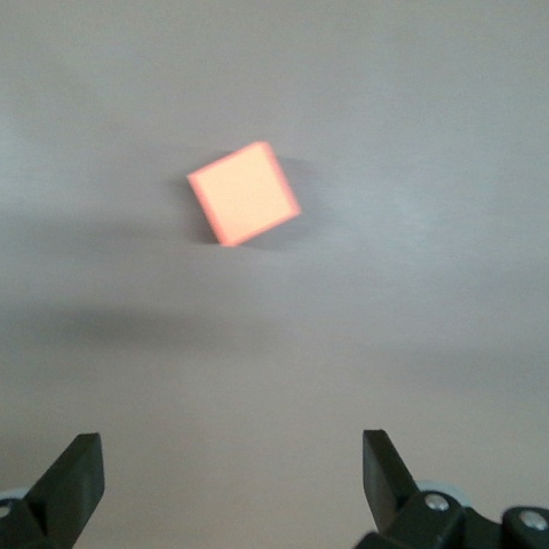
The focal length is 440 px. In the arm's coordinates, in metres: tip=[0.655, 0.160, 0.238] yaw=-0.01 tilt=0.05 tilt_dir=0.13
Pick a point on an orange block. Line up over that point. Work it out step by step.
Orange block: pixel (244, 192)
Where the gripper would land: (237, 312)
Offset right in the image ~ 0.008 m
Offset up in the image ~ 0.103 m
Image right, in the arm's axes = (cos(yaw), sin(yaw)) = (cos(-0.01), sin(-0.01)) = (1.000, -0.010)
Image up, in the arm's axes = (-sin(yaw), cos(yaw)) = (0.010, 1.000)
Move = offset right * image right + offset up * image up = 0.008 * (1.000, -0.010) + 0.103 * (0.010, 1.000) = (0.009, 0.103) m
New position = tip + move = (0.655, 0.160) + (0.009, 0.103) = (0.664, 0.263) m
Length of the move = sqrt(0.009**2 + 0.103**2) = 0.103 m
Lined up to begin with (within 0.02 m)? 0.103 >= 0.02, so no
